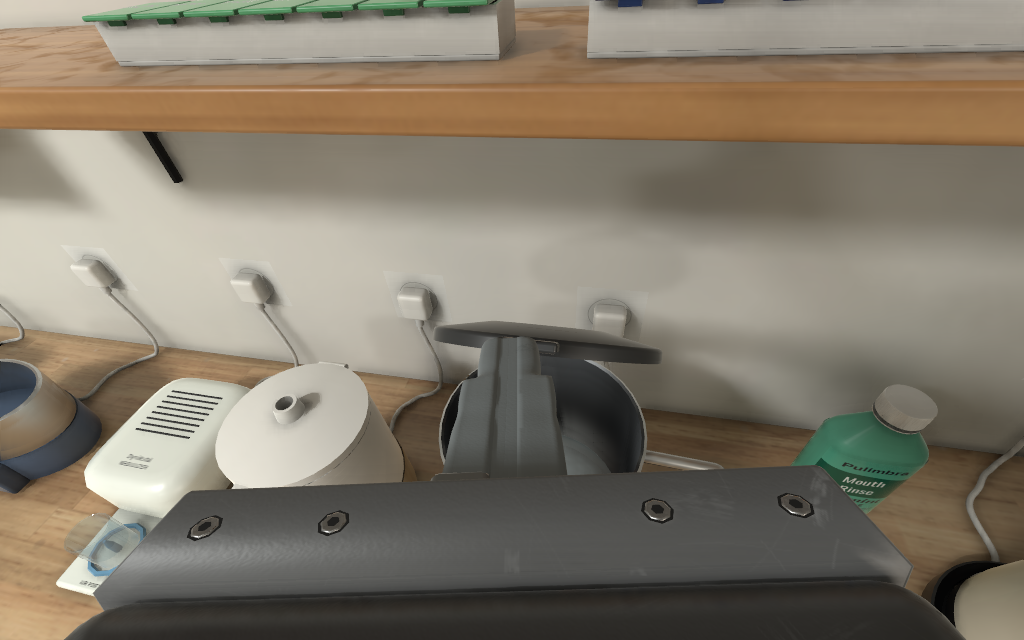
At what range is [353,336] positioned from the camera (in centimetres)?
63.8

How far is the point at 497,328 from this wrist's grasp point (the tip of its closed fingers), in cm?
9.4

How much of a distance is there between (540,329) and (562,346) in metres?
0.029

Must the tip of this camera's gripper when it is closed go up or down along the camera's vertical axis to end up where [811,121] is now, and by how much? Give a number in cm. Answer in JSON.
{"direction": "up", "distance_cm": 9.0}

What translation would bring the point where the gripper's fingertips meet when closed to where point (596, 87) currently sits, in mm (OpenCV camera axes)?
(34, -107, 7)

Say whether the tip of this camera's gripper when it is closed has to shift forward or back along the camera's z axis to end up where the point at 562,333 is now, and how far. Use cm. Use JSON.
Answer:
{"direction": "forward", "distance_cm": 8.9}

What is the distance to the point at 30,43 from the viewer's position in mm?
335

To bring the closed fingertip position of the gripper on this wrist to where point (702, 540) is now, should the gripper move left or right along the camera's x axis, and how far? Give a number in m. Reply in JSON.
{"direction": "right", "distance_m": 0.027}

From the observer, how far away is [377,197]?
0.464 metres

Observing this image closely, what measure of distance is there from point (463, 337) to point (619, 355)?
0.293 ft

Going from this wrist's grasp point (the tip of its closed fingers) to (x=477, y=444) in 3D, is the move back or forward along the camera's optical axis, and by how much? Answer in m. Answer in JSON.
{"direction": "back", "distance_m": 0.061}

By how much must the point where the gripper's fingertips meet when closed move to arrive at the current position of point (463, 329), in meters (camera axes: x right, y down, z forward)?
(-0.028, -0.010, 0.093)

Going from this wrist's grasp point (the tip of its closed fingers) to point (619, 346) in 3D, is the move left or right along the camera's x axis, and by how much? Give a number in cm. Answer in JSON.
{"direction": "right", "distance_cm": 6.1}

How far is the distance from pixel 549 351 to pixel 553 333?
0.033 metres

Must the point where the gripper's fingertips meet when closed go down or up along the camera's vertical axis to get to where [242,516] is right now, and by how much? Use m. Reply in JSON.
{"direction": "down", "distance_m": 0.017}

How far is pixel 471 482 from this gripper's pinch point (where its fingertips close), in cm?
9.0

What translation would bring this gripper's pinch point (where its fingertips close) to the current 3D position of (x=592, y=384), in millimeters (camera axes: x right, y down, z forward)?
(74, 44, 232)

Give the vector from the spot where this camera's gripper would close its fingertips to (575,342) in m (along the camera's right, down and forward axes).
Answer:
(0.035, -0.003, 0.071)

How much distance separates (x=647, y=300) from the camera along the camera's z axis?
1.591 feet

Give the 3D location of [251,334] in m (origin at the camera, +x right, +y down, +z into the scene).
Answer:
(-0.415, 0.023, 0.688)
